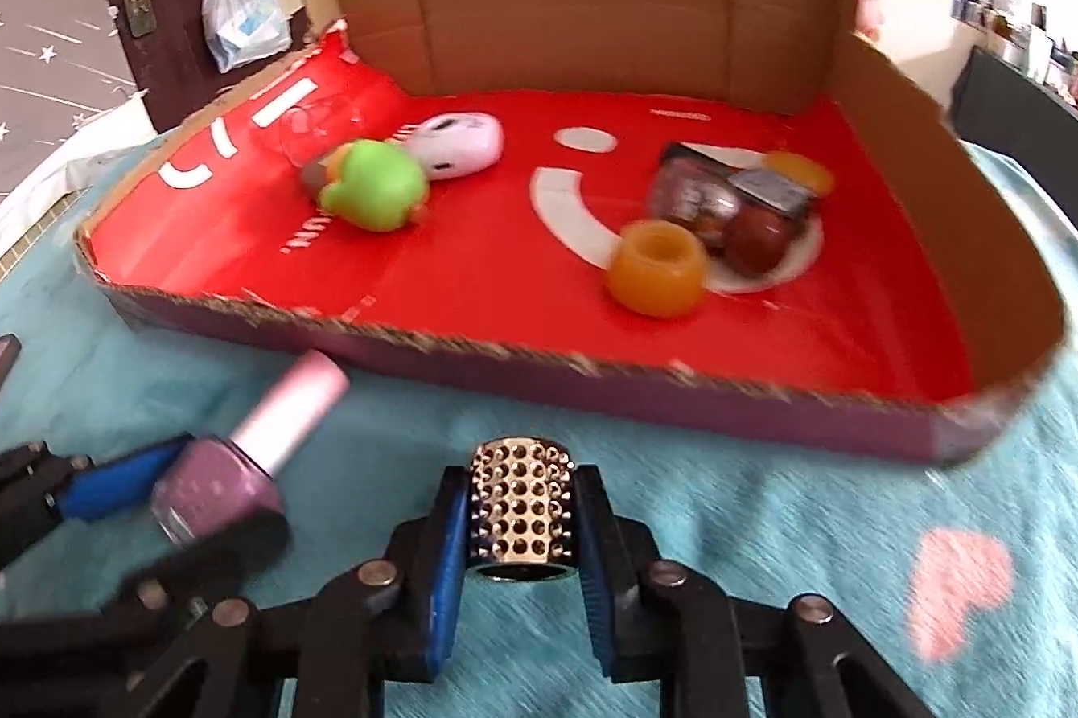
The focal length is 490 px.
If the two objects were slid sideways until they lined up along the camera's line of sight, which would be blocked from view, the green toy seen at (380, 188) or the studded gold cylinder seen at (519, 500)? The green toy
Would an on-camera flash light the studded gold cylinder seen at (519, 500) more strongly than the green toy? Yes
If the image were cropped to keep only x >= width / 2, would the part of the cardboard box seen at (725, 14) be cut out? No
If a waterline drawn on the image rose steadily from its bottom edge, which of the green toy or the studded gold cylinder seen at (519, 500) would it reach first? The studded gold cylinder
